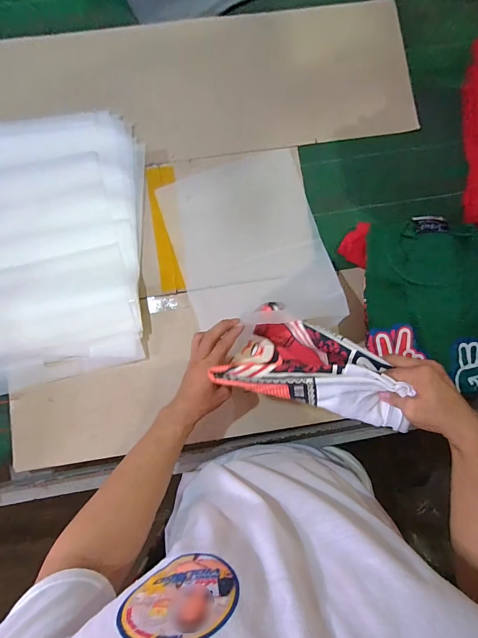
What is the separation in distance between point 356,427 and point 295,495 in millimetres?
214

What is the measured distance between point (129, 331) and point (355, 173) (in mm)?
489

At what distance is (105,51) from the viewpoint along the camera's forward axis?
0.74 m

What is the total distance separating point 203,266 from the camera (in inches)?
24.45

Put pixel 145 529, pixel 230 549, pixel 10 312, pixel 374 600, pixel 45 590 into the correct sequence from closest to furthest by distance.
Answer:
1. pixel 374 600
2. pixel 230 549
3. pixel 45 590
4. pixel 145 529
5. pixel 10 312

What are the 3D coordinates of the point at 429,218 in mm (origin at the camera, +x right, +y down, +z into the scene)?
(316, -155, 549)

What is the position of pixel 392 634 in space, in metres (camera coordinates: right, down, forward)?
(0.096, 0.199, 0.171)

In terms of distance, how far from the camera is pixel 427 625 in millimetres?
173

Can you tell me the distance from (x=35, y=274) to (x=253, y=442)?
449mm

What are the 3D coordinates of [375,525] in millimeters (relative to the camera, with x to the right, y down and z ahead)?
(137, 207, 291)

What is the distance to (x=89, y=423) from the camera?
581 mm

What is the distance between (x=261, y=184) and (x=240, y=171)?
43mm

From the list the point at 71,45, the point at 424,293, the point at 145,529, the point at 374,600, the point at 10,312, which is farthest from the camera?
the point at 71,45

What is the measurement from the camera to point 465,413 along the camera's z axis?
1.134 ft

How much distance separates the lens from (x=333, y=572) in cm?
23.3

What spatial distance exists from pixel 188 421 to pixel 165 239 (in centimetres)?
32.6

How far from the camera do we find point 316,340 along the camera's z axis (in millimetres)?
472

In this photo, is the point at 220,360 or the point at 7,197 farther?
the point at 7,197

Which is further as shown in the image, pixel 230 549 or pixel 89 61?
pixel 89 61

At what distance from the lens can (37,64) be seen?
2.388ft

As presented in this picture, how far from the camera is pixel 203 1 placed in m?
0.75

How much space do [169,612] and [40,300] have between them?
0.54m

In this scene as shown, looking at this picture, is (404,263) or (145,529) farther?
(404,263)
